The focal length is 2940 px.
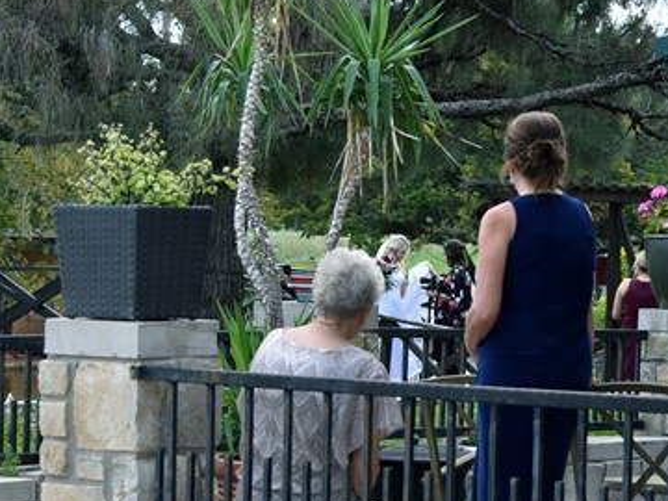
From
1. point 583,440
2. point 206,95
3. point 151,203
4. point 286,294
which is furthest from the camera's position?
point 286,294

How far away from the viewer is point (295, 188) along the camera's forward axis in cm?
2811

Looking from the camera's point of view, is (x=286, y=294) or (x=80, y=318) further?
(x=286, y=294)

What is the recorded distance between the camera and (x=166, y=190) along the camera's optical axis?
11.0m

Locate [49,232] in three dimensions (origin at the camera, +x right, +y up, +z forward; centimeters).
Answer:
(-398, 25, 4129)

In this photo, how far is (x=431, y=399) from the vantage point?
387 inches

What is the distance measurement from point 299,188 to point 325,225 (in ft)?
102

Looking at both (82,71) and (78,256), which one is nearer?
(78,256)

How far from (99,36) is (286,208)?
29136 millimetres

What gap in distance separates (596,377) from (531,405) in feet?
42.6

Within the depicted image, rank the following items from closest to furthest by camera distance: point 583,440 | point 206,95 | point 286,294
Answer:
point 583,440 → point 206,95 → point 286,294

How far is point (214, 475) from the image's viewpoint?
10485 mm

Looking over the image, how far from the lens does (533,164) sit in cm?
978

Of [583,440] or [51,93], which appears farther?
[51,93]

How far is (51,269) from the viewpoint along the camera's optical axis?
30.0 m

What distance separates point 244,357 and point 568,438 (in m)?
4.55

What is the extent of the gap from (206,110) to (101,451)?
7.20 metres

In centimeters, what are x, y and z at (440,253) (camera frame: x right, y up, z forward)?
(212, -5, 5822)

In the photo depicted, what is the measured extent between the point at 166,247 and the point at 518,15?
1780 centimetres

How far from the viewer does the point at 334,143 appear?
89.4 feet

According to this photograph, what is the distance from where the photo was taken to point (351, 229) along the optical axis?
6232cm

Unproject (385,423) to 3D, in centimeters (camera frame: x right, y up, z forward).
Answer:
(18, -60, 1012)

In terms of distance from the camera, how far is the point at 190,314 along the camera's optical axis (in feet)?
35.7
